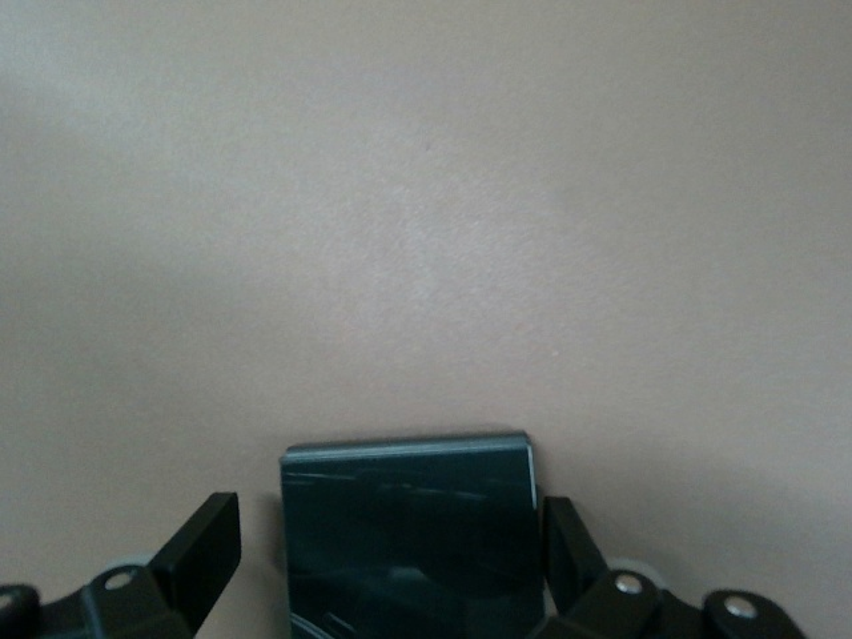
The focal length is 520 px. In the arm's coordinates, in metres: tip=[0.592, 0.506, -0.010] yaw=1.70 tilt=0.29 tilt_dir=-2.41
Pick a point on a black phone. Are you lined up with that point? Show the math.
Black phone: pixel (406, 533)
Spot straight below the gripper: (395, 509)
Offset right in the image: about 0.007 m
Offset up in the image: about -0.003 m
Image right, in the arm's axes = (cos(yaw), sin(yaw)) = (cos(1.70), sin(1.70)) = (-0.129, 0.992)
Image up, in the arm's axes = (-sin(yaw), cos(yaw)) = (-0.992, -0.129)
Move = offset right * image right + offset up * image up = 0.007 * (-0.129, 0.992) + (-0.003) * (-0.992, -0.129) = (0.002, 0.007) m
New position = tip + move = (0.592, 0.506) + (0.002, 0.007) = (0.594, 0.513) m
Length of the move = sqrt(0.002^2 + 0.007^2) = 0.007 m
Lined up (within 0.02 m)? 0.007 < 0.02, so yes
